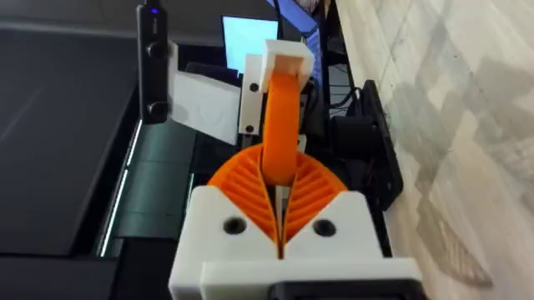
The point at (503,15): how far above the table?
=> 0.0 in
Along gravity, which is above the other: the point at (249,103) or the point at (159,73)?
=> the point at (159,73)
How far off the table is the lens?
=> 7.0 in
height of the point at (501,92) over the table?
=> 0.0 in
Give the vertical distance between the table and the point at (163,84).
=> 11.1 in
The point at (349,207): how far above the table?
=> 5.8 in
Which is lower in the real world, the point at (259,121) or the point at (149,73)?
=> the point at (259,121)
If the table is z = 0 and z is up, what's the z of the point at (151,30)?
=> 11.4 in
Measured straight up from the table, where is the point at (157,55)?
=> 11.2 in
